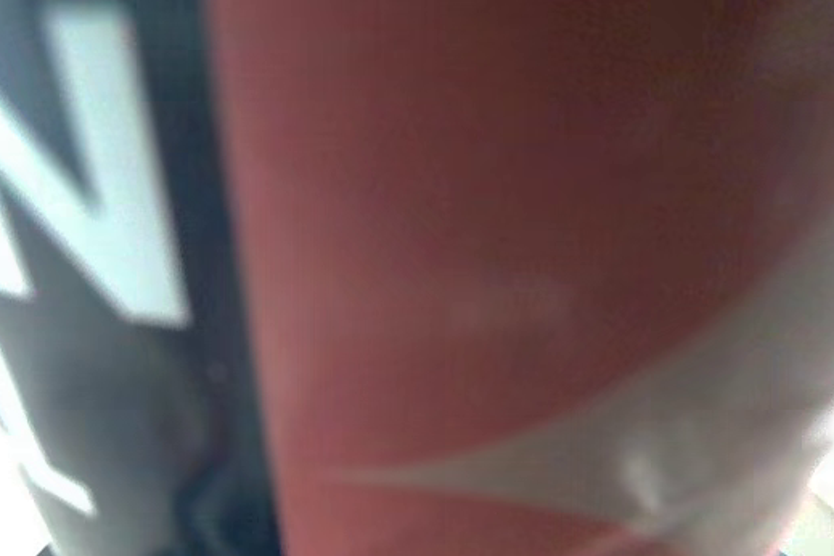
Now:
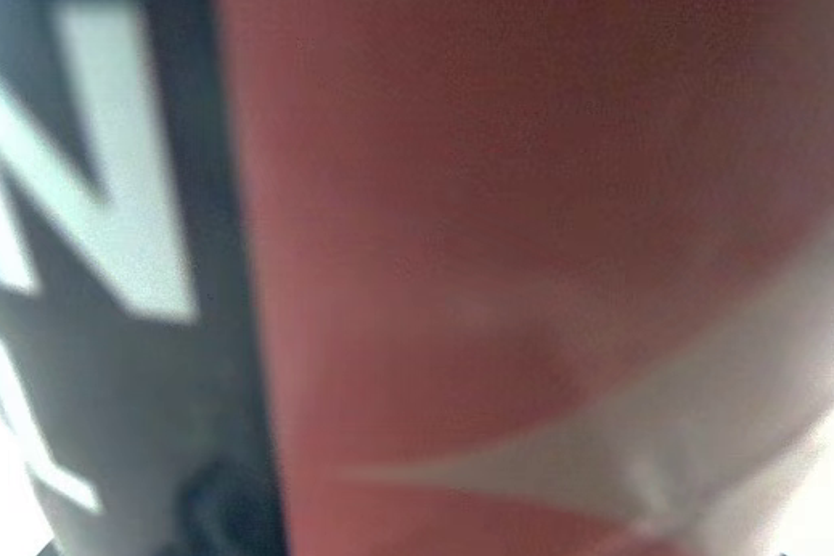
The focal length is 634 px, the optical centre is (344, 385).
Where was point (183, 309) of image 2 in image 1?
moved
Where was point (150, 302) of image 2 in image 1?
moved
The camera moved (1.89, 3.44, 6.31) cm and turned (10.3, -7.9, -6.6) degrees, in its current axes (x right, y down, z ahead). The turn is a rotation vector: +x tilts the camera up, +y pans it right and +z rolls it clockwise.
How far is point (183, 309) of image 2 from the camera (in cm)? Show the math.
Match in image 1: it moved, so can't triangulate
Depth by eye ~ 3.9 cm
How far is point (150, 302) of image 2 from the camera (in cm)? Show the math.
Match in image 1: it moved, so can't triangulate
Depth by eye ~ 4.0 cm
